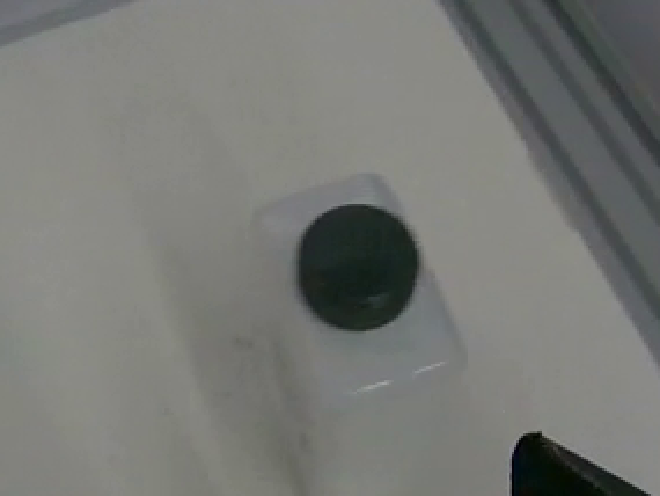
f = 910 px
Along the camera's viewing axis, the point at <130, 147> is 49.7 cm out.
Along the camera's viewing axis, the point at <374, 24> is 54.3 cm out.
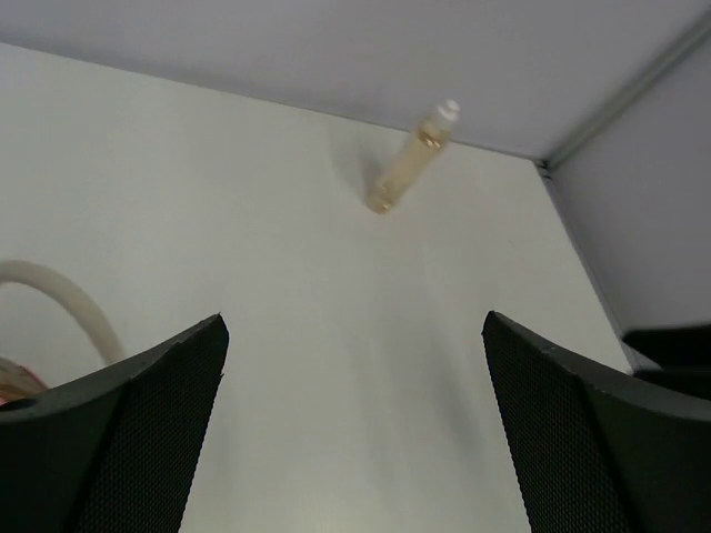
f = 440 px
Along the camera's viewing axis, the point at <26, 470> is 6.0 cm out.
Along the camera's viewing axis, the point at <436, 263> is 67.0 cm out.
